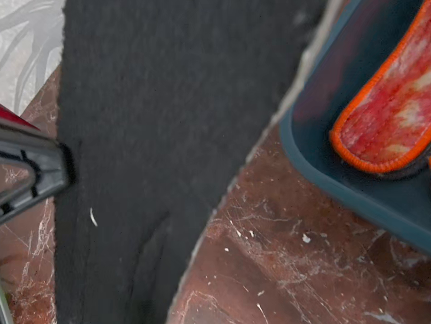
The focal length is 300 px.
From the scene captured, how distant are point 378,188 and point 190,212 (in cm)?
22.1

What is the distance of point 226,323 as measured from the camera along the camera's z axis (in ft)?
0.844

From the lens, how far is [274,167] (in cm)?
29.6

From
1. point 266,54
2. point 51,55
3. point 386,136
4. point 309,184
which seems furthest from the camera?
point 51,55

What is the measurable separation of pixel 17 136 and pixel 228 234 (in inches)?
8.45

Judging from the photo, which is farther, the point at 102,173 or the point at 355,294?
the point at 355,294

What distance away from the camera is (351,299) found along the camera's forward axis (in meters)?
0.242

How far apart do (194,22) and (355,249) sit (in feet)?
0.761

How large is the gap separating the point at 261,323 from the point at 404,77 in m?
0.206

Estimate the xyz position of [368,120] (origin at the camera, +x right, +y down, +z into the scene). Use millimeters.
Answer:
(111, -29, 266)

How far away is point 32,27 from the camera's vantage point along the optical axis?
515mm

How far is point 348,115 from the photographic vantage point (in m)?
0.272

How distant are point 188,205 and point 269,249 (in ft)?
0.681

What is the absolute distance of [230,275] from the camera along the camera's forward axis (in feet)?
0.889

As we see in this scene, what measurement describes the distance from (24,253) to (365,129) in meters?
0.402

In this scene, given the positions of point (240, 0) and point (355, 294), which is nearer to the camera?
point (240, 0)

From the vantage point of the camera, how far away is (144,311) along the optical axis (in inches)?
3.84

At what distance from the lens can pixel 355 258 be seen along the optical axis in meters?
0.251

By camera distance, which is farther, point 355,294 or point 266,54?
point 355,294

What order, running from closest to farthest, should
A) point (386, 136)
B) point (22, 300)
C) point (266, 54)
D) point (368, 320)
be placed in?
point (266, 54), point (368, 320), point (386, 136), point (22, 300)

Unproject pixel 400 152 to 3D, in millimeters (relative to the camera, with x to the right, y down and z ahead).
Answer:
(125, -6, 251)

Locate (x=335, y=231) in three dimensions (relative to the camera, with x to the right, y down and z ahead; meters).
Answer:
(0.088, 0.050, 0.262)

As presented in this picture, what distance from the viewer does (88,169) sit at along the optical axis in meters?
0.103
